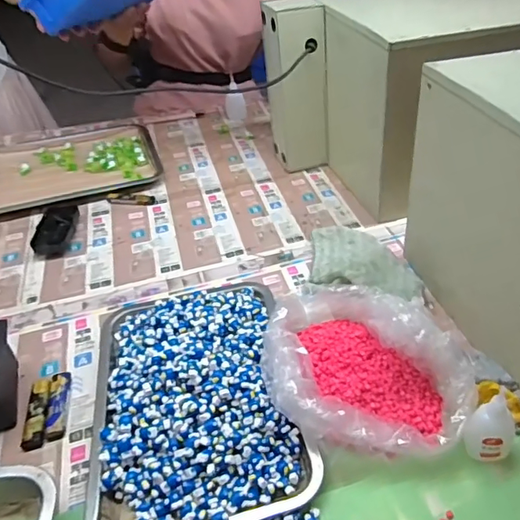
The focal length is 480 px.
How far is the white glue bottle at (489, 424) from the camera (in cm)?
45.0
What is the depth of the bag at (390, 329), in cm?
50.8
